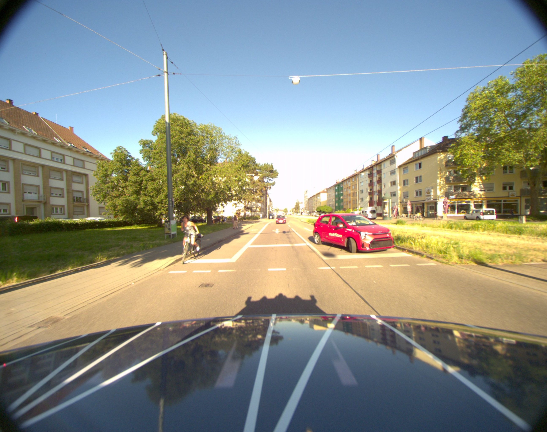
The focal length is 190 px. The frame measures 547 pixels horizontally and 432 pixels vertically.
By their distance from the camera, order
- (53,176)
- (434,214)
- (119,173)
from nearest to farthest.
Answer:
(119,173), (53,176), (434,214)

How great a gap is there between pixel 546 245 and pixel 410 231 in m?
6.34

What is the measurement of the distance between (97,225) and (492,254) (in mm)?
33956

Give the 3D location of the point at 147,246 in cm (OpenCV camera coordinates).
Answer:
(-650, 144, 981)

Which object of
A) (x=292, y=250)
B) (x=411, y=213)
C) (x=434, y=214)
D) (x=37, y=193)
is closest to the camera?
(x=292, y=250)

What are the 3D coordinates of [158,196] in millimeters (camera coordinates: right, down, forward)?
(-13517, -2503, 22444)

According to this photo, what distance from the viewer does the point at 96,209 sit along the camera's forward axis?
41352mm

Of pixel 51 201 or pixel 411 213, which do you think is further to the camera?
pixel 411 213

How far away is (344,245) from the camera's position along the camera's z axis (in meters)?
7.55

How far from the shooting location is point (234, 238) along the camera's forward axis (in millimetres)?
14415

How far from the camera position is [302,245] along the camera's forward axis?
1016 cm

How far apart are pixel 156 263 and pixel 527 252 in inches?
499

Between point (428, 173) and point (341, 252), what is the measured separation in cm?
4240

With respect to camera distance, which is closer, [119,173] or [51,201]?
[119,173]

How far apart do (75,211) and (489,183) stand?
76.3 m

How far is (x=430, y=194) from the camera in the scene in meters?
37.3

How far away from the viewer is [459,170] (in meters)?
35.4

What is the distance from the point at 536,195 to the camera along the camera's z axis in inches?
1236

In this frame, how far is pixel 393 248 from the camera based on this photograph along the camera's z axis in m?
6.64

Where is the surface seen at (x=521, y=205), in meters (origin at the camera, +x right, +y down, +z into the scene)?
(41.10, -2.05, 32.01)

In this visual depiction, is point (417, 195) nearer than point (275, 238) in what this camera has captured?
No

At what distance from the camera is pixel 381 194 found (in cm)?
5622

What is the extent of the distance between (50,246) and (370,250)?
16.0m
